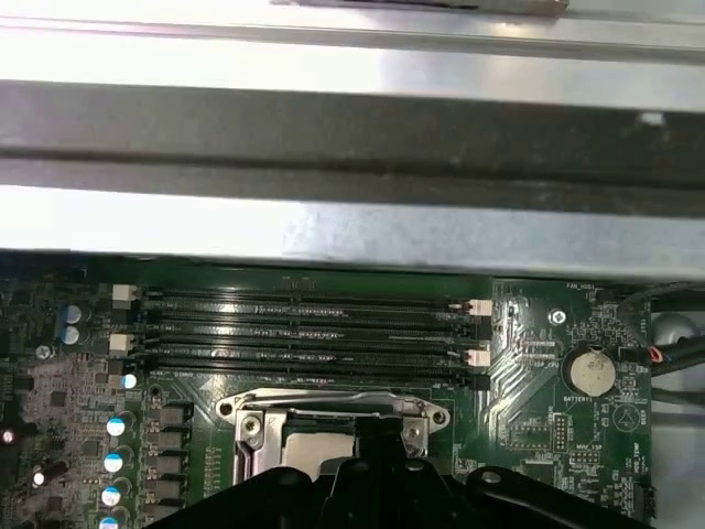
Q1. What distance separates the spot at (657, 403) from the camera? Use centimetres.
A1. Roughly 21.0 centimeters.

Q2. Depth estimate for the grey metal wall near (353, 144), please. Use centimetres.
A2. Roughly 4.7 centimeters.

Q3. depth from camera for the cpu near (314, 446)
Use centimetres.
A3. Roughly 18.4 centimeters.

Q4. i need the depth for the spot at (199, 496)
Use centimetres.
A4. Roughly 18.9 centimeters.

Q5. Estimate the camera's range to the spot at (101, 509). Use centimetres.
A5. Roughly 18.9 centimeters.

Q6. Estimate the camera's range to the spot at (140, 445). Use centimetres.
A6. Roughly 19.1 centimeters.

